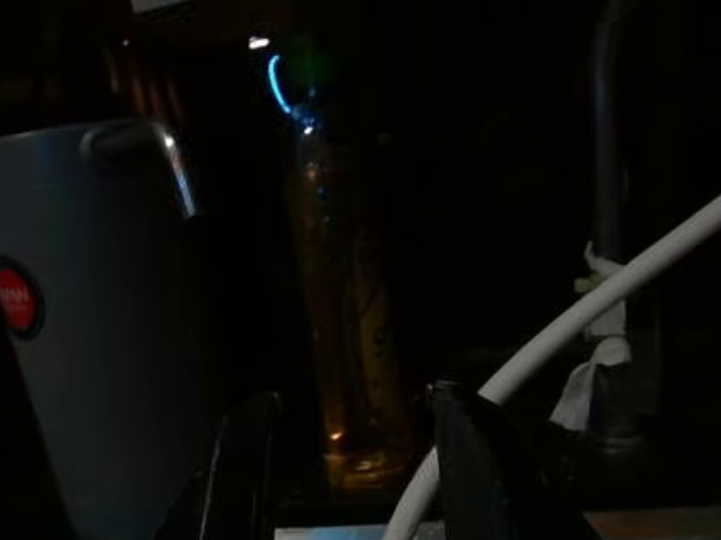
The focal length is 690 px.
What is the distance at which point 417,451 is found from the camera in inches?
16.51

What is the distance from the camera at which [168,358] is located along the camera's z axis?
1.183ft

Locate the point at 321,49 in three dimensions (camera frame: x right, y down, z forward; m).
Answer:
(-0.023, -0.122, 0.383)

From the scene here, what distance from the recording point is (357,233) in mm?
387

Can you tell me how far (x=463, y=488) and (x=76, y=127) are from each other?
0.294 meters

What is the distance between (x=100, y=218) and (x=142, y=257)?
0.029 m

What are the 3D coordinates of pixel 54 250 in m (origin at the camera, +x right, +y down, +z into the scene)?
(-0.154, -0.010, 0.330)

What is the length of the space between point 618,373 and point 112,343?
27.2cm

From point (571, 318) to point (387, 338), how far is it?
20.1 centimetres

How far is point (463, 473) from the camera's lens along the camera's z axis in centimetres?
9.2

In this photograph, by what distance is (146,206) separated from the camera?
344 millimetres

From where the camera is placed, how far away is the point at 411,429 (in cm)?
42.0

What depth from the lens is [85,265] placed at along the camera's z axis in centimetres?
33.4

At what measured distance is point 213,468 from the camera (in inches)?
3.19

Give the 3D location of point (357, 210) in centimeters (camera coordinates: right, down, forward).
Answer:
(-0.3, -3.4, 38.7)

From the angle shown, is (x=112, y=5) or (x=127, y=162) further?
(x=112, y=5)

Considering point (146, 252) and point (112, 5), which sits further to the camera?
point (112, 5)

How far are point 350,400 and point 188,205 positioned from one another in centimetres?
19.7

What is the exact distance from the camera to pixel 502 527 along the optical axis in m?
0.074

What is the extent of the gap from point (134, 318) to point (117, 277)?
23 millimetres

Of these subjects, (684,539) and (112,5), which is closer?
(684,539)
